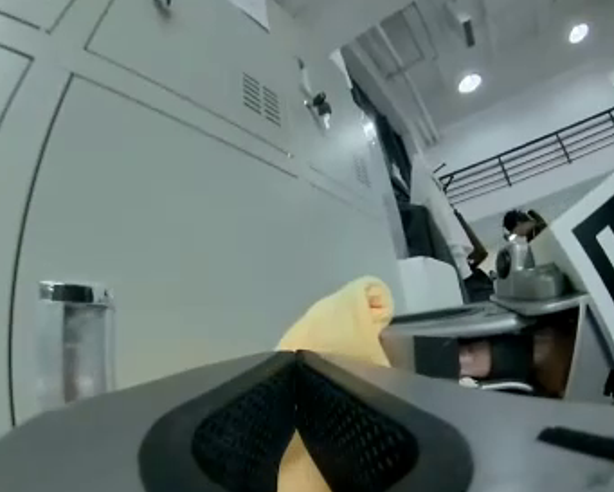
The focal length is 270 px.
(1) For this photo, is the spot at pixel (173, 400) or the spot at pixel (92, 220) closer to the camera?
Solution: spot at pixel (173, 400)
(2) Report the depth value at the cloth at (332, 336). In metres, please.
Solution: 0.126
(3) The spot at pixel (254, 364): more than 0.068 meters from the lens or not? (yes/no)
Solution: Yes
(4) quick q: the spot at pixel (207, 384) farther from cam than the spot at pixel (310, 415)? (yes/no)
Solution: No
(5) How far does the spot at pixel (497, 172) lie from the point of view of this shot in metres?
Solution: 5.169
(6) Find the distance between the spot at pixel (198, 310) and the camera. In metres, please.
Solution: 0.190
(7) For the log: distance between the cloth at (332, 336) and the spot at pixel (207, 384) in metres?
Solution: 0.063
